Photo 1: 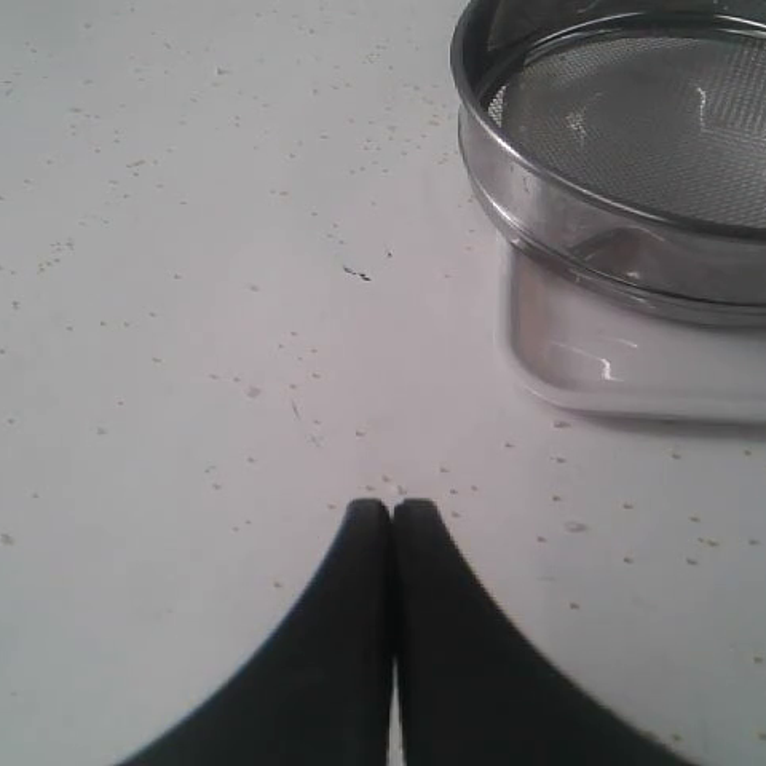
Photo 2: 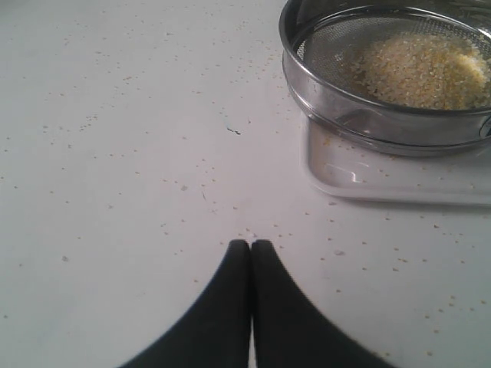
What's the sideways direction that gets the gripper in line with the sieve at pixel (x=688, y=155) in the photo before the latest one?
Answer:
Right
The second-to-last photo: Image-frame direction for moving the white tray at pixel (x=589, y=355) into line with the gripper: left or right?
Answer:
Left
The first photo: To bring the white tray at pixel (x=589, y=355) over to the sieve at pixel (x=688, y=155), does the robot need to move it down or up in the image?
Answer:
Up
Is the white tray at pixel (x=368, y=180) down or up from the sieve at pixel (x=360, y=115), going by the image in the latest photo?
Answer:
Down
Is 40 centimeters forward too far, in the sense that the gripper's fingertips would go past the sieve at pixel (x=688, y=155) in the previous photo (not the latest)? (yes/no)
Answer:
Yes
